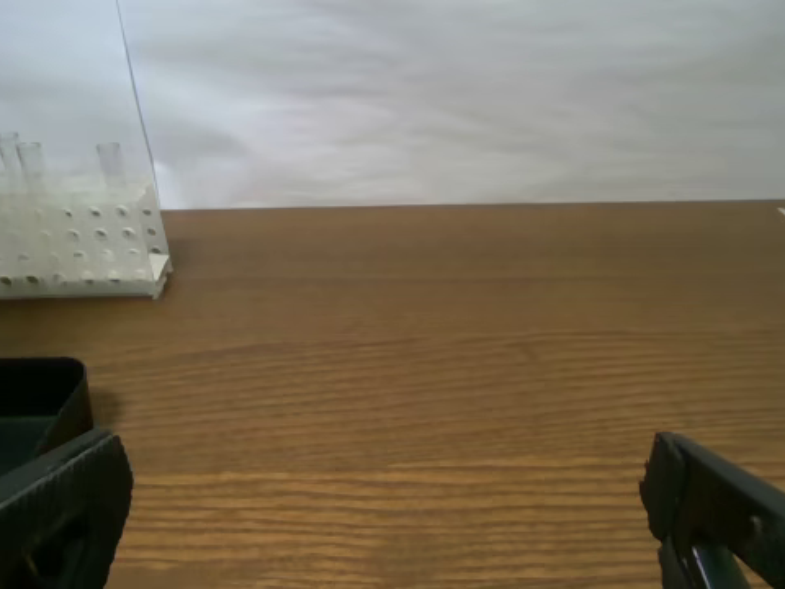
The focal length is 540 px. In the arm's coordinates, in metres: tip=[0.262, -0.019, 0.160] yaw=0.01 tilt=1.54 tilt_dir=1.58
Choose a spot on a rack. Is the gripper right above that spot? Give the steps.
Rack: pixel (36, 246)
Where the gripper would land: below the image
Gap right in the image ≈ -0.292 m
Gap up in the image ≈ 0.325 m
Image right, in the arm's axes = (cos(yaw), sin(yaw)) = (cos(0.01), sin(0.01)) = (1.000, 0.010)
Image up, in the arm's axes = (-sin(yaw), cos(yaw)) = (-0.010, 1.000)
Move = gap right × image right + gap up × image up = -0.292 × (1.000, 0.010) + 0.325 × (-0.010, 1.000) = (-0.295, 0.322) m
Goal = tip + move = (0.262, -0.019) + (-0.295, 0.322) = (-0.033, 0.303) m
Length of the move = √((-0.295)² + 0.322²) = 0.437 m
Lined up (within 0.02 m)? 0.437 ≥ 0.02, so no
